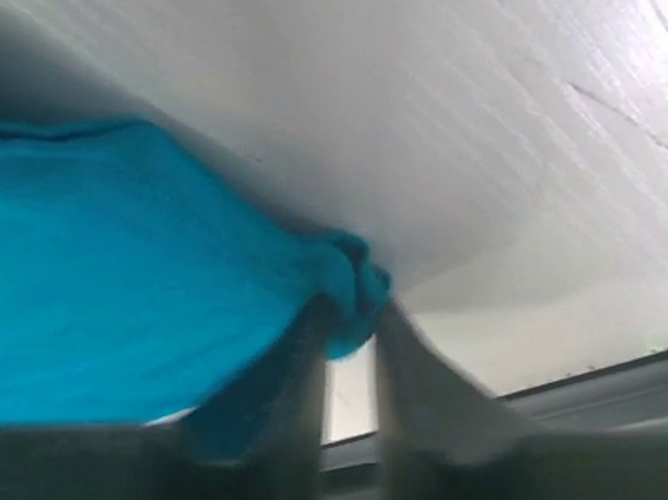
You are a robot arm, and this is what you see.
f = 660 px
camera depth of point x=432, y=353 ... 10.5 cm.
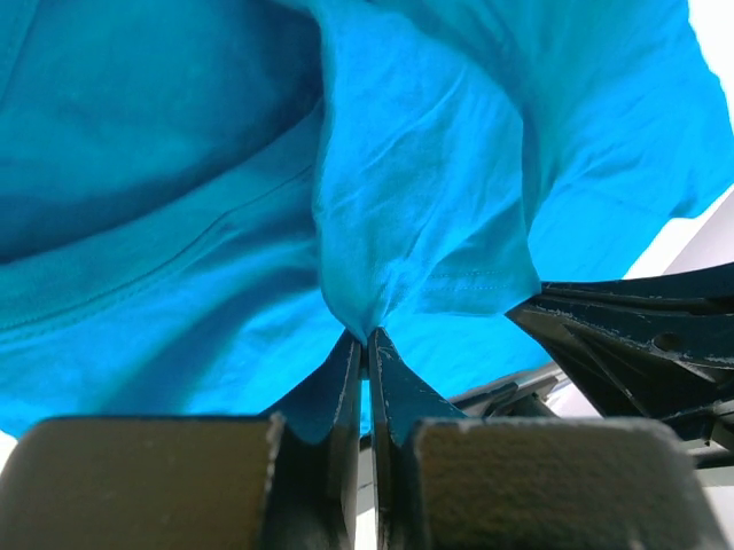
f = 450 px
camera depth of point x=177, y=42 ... 10.8 cm.
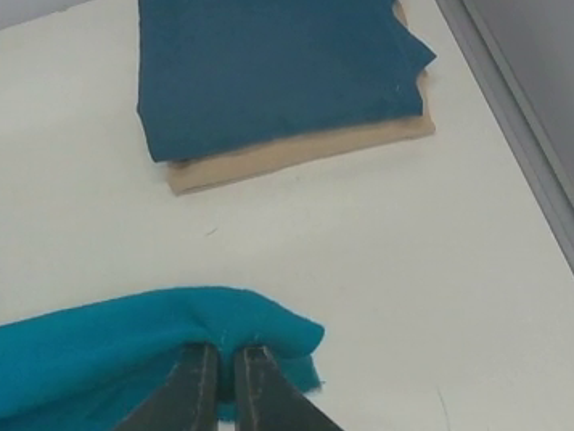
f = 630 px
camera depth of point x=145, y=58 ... 63.4 cm.
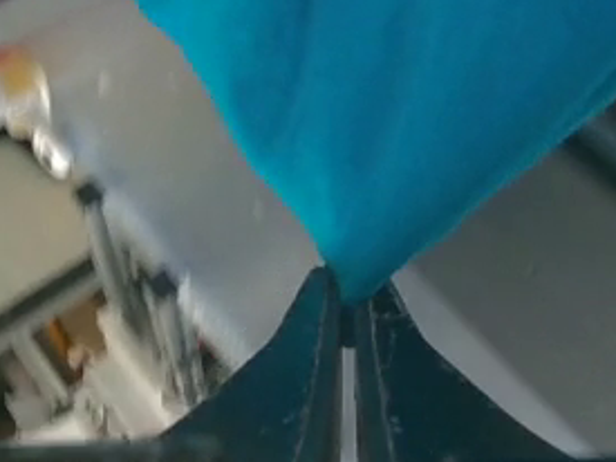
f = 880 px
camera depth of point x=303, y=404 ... 8.8 cm.
